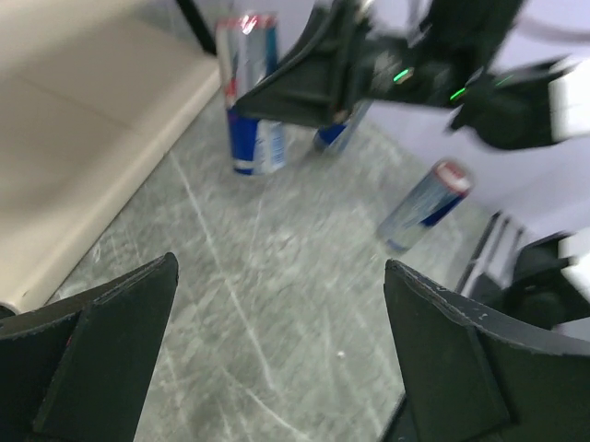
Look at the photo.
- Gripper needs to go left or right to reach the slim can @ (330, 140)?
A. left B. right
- B.
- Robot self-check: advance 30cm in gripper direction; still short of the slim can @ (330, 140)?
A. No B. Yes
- B.
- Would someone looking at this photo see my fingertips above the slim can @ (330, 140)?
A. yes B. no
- B.
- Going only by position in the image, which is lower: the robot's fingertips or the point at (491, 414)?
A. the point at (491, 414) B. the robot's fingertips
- A.
